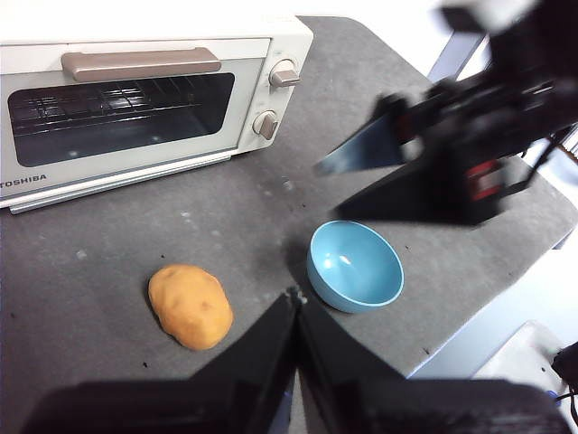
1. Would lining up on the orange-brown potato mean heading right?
no
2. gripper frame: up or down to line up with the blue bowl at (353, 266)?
down
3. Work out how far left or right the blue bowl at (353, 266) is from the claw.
right: 7.5 centimetres
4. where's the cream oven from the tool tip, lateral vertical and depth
left: 16.1 centimetres, up: 3.7 centimetres, forward: 32.4 centimetres
